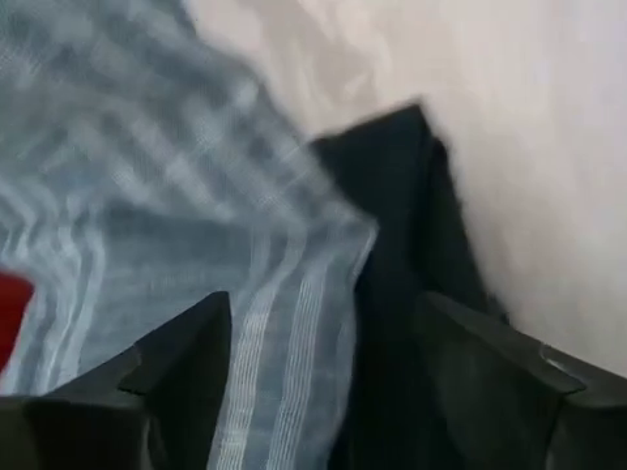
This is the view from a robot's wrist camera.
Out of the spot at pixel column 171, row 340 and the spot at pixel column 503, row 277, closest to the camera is the spot at pixel column 171, row 340.
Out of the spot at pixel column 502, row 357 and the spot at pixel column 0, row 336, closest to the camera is the spot at pixel column 502, row 357.
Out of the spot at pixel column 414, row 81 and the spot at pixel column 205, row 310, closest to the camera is the spot at pixel column 205, row 310.
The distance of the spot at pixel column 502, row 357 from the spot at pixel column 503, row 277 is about 174 mm.
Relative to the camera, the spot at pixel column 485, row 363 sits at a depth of 77 mm.
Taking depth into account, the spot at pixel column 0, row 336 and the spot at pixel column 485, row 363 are 364 mm apart.
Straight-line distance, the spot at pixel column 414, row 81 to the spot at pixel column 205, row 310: 240 mm.
